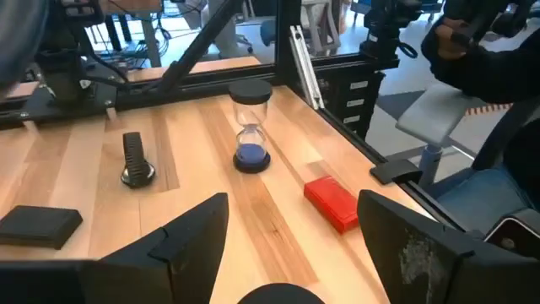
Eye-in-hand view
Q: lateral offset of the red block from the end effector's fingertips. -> Right 1.9 in.
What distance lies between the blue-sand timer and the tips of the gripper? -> Roughly 8.0 in.
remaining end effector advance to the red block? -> Roughly 5.5 in.
